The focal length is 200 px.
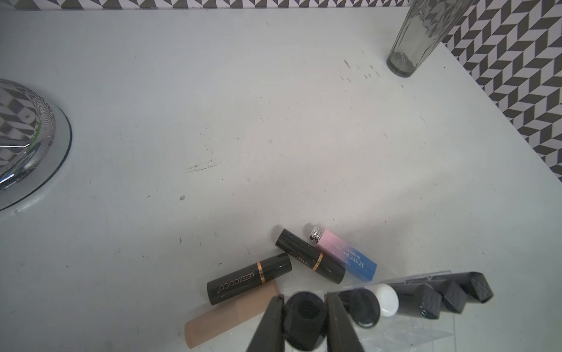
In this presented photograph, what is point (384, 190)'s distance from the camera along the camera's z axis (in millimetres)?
288

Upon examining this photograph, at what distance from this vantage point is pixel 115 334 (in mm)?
170

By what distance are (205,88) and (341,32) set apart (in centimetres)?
32.5

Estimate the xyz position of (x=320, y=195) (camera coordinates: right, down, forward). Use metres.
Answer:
(0.031, 0.008, 0.263)

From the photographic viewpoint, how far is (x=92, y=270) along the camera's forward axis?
18.4 cm

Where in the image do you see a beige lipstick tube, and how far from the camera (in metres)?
(230, 316), 0.184 metres

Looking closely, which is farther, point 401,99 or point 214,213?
point 401,99

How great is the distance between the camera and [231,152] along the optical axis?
26.1 cm

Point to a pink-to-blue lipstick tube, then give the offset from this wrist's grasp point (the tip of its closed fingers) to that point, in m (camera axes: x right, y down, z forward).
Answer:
(343, 255), offset (0.051, 0.019, 0.126)

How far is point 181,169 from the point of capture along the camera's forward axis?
0.238m

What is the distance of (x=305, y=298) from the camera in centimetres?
8.6

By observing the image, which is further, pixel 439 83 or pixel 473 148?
pixel 439 83

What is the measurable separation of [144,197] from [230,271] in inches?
4.88

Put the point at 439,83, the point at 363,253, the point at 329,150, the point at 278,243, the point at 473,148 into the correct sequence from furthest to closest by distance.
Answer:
the point at 439,83 → the point at 473,148 → the point at 329,150 → the point at 363,253 → the point at 278,243

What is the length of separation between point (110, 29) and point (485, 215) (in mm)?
639

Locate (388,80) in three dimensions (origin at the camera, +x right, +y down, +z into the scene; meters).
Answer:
(0.181, -0.205, 0.397)

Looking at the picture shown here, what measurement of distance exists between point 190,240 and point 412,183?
1.023 ft

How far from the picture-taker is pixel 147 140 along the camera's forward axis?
24.4cm

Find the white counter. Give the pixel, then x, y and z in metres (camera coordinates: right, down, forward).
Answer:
(274,122), at (-0.036, -0.094, 0.296)

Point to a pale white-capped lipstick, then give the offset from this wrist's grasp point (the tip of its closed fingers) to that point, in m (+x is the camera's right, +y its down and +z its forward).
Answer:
(386, 300), offset (0.066, 0.028, 0.053)

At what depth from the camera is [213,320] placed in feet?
0.591
